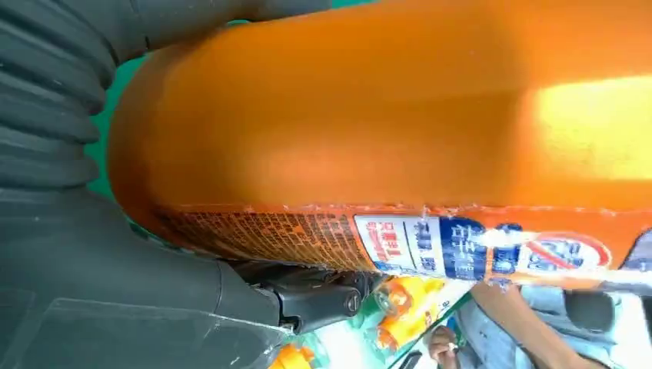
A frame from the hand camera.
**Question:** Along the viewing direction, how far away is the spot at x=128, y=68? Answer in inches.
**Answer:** I'd estimate 8.0 in.

